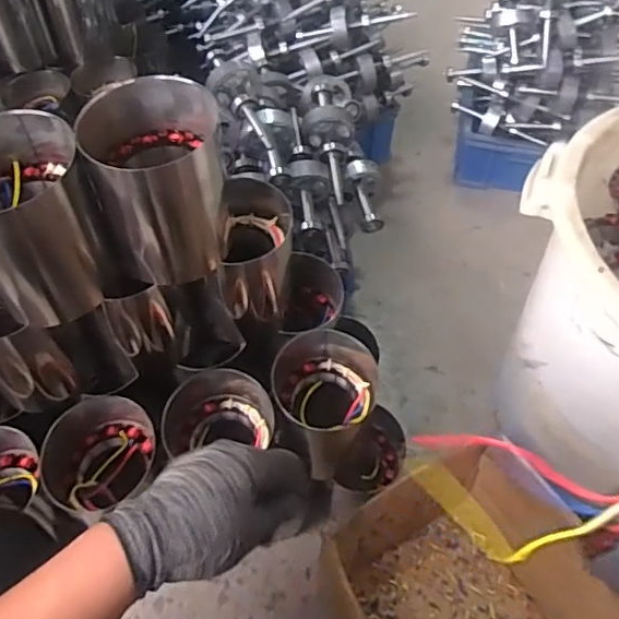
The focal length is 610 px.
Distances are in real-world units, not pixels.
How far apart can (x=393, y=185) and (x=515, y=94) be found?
0.293 meters

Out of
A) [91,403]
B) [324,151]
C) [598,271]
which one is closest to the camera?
[598,271]

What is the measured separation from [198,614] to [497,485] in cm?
43.1

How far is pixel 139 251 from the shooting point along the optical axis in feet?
1.899

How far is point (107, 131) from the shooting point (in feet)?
1.709

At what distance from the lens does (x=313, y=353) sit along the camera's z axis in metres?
0.796

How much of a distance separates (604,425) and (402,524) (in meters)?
0.306

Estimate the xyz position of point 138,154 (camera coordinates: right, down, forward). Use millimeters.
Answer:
(-168, -154, 562)

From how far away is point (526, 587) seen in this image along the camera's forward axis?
89.8 cm

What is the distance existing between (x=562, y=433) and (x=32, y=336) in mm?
659

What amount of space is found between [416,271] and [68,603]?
0.894 meters

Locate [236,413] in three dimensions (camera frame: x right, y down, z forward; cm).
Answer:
(-9.2, 11.5, 76.4)

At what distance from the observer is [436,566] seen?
2.954 ft

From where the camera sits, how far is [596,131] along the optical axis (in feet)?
2.292

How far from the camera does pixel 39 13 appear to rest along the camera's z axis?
96.3 cm

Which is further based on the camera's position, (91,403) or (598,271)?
(91,403)

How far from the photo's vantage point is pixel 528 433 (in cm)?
90.3

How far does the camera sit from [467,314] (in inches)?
44.29

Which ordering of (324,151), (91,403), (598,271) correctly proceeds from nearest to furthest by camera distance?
(598,271) → (91,403) → (324,151)

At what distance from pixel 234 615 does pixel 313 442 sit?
11.29 inches

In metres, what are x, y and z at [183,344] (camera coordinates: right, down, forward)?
(-0.154, 0.034, 0.744)
